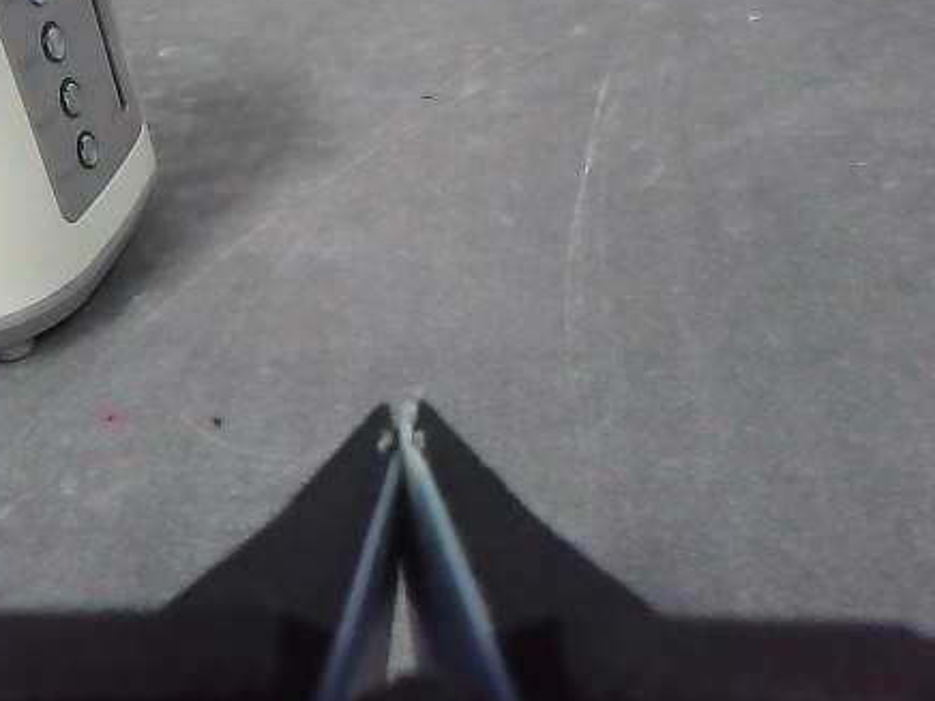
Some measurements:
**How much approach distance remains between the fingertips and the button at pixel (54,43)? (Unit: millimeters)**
about 234mm

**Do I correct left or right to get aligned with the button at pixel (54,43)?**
left

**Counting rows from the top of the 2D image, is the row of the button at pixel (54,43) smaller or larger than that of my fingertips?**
smaller

